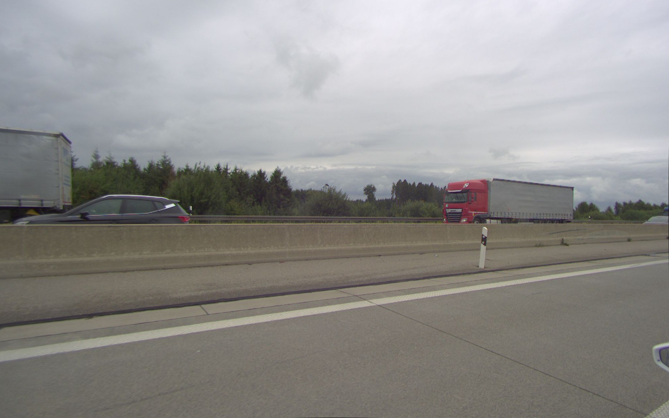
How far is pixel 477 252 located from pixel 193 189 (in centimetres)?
3696

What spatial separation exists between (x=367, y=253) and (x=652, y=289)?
6.25 metres

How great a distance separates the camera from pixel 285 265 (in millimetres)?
7926

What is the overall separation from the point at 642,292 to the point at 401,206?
64.7 meters

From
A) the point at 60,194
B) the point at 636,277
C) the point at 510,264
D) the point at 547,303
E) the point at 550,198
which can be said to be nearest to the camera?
the point at 547,303

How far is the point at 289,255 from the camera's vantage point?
8616 millimetres

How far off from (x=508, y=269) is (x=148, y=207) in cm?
4142

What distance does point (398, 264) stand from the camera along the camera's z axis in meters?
8.79

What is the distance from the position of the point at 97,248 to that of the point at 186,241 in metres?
1.59

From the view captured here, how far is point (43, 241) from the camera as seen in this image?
6258 millimetres

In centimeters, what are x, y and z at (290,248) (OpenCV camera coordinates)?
(-119, 89, 865)

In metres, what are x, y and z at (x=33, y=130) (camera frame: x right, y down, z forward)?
(-11.80, -3.02, 13.32)

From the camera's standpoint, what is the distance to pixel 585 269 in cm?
935

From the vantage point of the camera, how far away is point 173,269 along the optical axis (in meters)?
7.00

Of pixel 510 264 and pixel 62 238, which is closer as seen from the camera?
pixel 62 238

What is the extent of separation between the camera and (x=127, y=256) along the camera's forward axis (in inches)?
270

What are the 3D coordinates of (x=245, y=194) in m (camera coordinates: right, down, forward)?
(-14.72, -2.60, 54.97)

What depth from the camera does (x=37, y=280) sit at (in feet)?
19.4

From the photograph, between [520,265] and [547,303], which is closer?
[547,303]

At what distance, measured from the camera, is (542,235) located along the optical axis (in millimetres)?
14708

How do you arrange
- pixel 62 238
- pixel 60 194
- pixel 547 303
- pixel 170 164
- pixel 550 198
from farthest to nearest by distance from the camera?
pixel 170 164
pixel 550 198
pixel 60 194
pixel 62 238
pixel 547 303

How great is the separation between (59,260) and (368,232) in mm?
7053

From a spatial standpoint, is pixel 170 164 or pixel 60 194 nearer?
pixel 60 194
